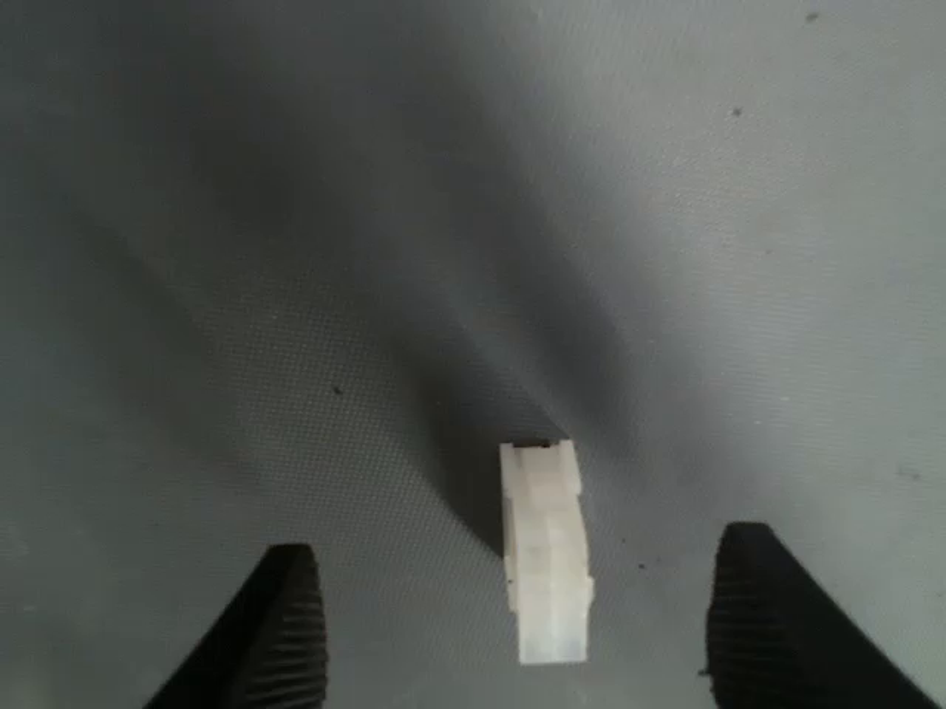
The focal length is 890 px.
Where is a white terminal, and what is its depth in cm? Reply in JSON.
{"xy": [550, 584], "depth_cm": 12.8}
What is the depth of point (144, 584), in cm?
15.4
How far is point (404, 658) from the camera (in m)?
0.130
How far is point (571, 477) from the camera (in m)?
0.134
